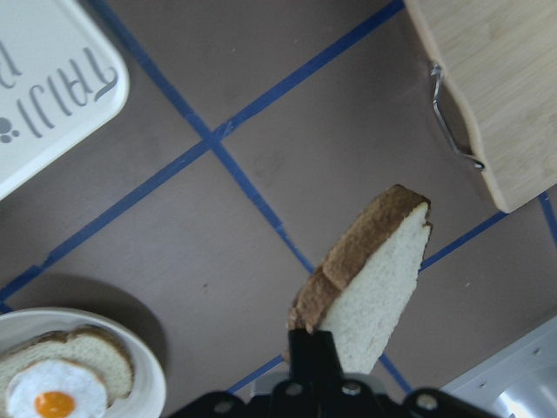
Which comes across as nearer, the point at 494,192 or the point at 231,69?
the point at 231,69

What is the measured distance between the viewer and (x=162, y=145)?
0.326 meters

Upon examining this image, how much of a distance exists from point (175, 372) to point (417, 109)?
355mm

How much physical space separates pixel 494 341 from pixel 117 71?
50.3 cm

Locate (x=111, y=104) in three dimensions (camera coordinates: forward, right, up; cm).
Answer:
(30.1, -12.5, 7.8)

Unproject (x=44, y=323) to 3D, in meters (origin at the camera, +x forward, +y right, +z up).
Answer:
(0.368, -0.215, -0.104)

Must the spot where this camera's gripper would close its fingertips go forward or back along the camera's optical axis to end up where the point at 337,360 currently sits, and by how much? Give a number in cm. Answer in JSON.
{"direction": "back", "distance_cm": 2.7}

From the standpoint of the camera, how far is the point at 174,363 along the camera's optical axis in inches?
16.63

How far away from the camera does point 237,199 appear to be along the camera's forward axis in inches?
14.05

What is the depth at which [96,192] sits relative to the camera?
0.332 metres

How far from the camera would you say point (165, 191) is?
1.123 ft

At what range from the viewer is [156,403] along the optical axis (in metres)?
0.412

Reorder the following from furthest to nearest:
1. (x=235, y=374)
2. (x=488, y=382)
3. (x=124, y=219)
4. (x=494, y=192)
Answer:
(x=488, y=382) → (x=235, y=374) → (x=494, y=192) → (x=124, y=219)

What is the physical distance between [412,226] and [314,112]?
18.7 centimetres

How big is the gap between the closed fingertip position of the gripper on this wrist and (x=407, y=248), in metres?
0.064

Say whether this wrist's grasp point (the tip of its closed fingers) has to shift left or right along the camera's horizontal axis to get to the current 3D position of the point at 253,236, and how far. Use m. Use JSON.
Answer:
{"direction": "left", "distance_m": 0.036}

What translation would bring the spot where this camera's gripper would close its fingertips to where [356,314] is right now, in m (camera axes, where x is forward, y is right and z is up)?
(0.010, 0.020, 0.013)

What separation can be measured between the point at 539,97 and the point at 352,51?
17.3 centimetres

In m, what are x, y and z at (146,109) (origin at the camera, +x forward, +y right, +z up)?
(0.312, -0.103, 0.077)

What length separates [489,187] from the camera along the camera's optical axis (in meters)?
0.391

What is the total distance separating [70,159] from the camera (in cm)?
31.8

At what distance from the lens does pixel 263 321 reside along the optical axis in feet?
1.375

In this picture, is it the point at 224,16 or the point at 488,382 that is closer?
the point at 224,16

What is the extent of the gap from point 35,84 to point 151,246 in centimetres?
15.6

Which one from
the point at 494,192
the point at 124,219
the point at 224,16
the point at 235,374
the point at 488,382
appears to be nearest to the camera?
the point at 224,16

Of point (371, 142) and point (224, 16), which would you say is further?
point (371, 142)

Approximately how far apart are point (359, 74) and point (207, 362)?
0.323 m
